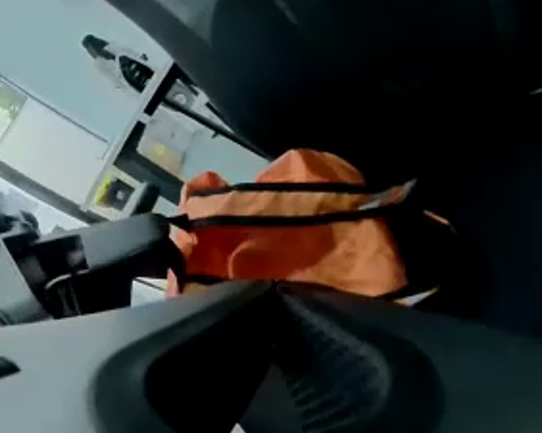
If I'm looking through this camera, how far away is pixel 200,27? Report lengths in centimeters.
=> Estimated at 31cm.
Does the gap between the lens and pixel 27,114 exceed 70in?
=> yep
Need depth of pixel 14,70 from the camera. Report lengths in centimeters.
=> Around 249cm.
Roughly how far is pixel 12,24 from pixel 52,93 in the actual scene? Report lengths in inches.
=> That's roughly 43in.
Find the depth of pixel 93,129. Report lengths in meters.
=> Around 3.20m.
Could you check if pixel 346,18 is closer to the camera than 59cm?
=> yep
